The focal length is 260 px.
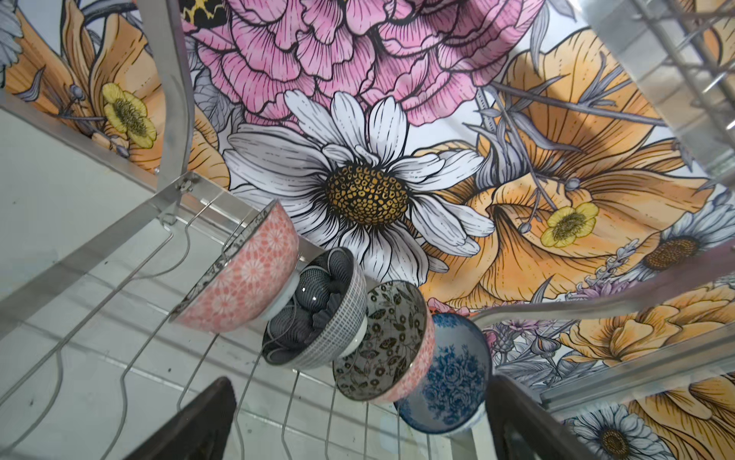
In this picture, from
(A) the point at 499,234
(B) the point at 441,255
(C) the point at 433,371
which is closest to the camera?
(C) the point at 433,371

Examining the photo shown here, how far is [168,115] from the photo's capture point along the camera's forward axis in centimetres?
21.4

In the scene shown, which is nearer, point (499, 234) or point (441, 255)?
point (499, 234)

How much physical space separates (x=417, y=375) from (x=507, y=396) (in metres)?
0.14

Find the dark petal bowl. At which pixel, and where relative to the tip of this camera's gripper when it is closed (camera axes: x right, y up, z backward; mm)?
(318, 311), offset (-45, -19, -188)

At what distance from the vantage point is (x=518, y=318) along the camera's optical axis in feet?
0.94

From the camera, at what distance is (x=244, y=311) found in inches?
7.01

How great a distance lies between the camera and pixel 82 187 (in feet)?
0.86

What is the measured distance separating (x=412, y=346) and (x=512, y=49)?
0.28 m

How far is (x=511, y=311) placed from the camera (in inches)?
11.39

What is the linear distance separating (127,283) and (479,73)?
1.214 ft

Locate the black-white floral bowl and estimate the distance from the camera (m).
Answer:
(382, 338), 0.301 m

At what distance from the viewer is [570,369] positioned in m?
0.50

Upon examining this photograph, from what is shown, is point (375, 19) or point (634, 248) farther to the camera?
point (634, 248)

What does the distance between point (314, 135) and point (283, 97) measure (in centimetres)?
4.6

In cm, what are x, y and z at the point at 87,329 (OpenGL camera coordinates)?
(-21.4, -6.2, -20.0)

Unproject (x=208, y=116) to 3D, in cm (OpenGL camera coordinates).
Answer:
(-17.1, 13.4, -28.9)

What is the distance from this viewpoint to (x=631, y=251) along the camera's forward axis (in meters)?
0.33

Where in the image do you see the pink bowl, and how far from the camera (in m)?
[246, 279], 0.168 m

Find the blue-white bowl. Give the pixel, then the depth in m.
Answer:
(449, 378), 0.299 m

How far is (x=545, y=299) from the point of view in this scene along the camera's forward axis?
397 millimetres
